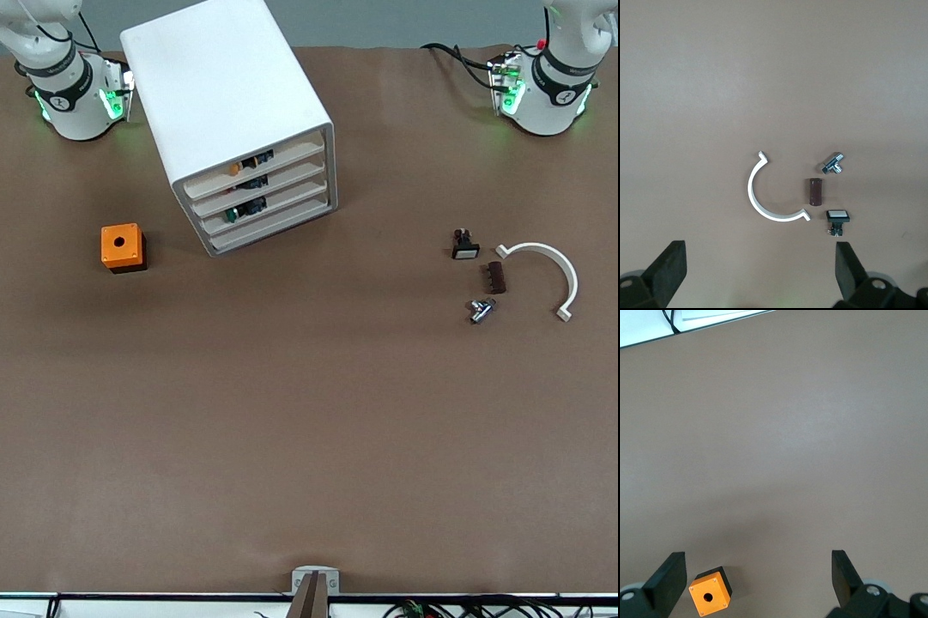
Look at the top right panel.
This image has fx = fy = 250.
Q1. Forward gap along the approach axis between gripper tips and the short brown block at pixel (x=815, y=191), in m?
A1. 0.423 meters

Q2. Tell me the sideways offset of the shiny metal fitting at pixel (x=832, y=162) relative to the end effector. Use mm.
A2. right by 137 millimeters

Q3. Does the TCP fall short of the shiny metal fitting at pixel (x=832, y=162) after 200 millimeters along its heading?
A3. yes

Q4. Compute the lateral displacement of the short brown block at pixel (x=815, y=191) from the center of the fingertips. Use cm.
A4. right by 9.8 centimeters

